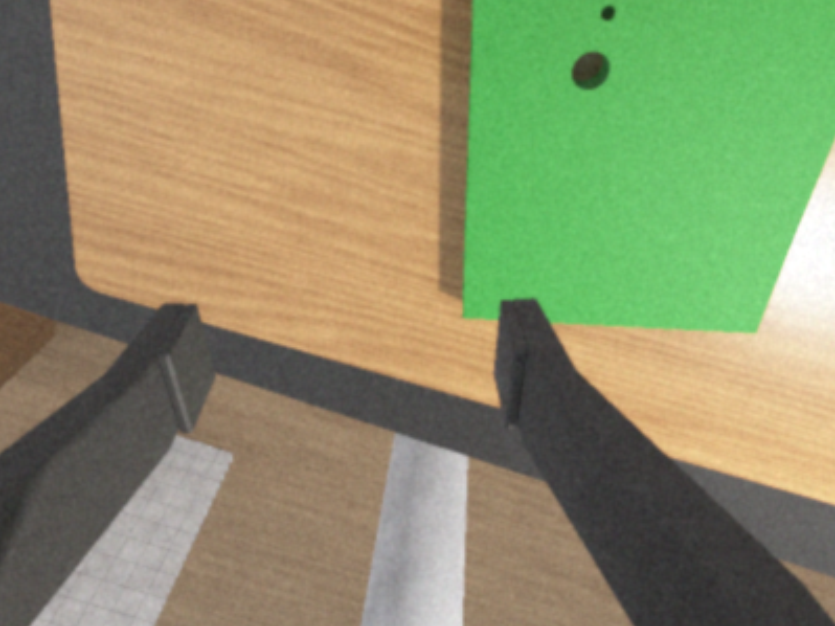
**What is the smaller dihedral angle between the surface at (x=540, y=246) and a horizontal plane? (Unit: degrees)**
0 degrees

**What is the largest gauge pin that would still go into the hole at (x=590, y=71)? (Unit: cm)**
1.1 centimetres

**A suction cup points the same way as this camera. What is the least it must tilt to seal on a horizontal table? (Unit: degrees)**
37 degrees

